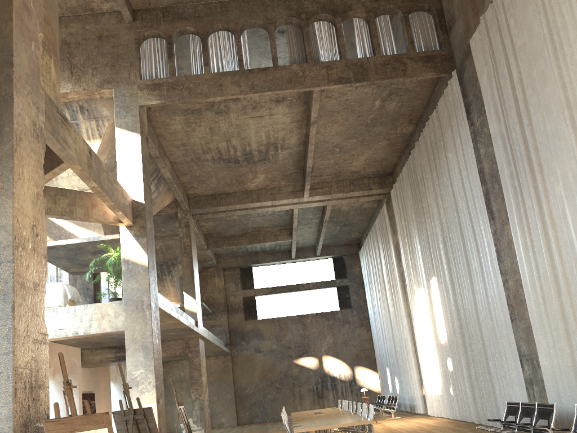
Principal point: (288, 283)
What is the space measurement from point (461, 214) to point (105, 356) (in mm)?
13171

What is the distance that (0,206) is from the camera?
174 inches

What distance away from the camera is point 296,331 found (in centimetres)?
2788

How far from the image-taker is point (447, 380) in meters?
15.3

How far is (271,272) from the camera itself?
191 feet

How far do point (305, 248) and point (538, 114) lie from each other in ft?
66.0

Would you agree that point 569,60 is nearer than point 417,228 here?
Yes

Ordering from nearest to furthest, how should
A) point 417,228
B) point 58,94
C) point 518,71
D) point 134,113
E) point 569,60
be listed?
point 569,60 → point 58,94 → point 518,71 → point 134,113 → point 417,228

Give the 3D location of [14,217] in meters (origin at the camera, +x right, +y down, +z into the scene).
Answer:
(-2.44, -0.59, 4.40)

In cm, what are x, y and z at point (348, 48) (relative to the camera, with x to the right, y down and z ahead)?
(224, -874, 1846)

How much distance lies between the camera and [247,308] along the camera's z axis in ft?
92.4

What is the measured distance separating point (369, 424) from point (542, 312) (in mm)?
4081

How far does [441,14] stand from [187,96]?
6869 mm

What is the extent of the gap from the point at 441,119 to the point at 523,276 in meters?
5.57

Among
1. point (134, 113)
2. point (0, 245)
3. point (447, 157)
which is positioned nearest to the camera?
point (0, 245)

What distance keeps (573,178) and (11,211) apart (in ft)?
26.2

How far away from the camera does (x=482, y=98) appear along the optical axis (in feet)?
36.8

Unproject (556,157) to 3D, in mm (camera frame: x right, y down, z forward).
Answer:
(4521, -2119, 8338)

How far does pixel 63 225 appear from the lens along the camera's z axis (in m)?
14.0

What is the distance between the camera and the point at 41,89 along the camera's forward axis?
207 inches

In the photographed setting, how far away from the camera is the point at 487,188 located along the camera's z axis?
1146 cm

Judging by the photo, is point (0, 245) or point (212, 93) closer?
point (0, 245)

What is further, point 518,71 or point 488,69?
point 488,69
